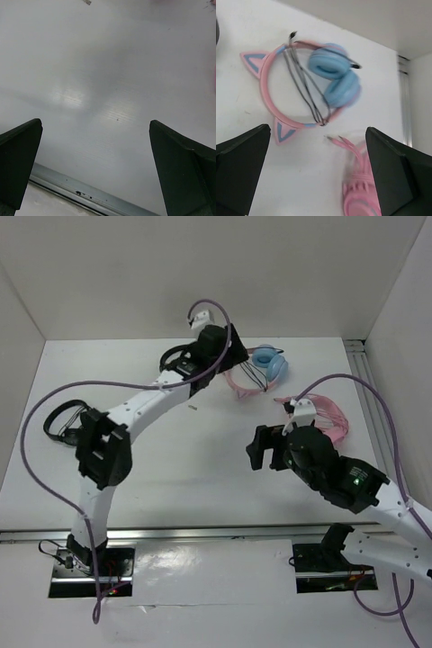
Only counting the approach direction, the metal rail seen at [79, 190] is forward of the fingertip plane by 18 millimetres.
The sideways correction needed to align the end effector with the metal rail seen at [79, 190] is 38 millimetres to the left.
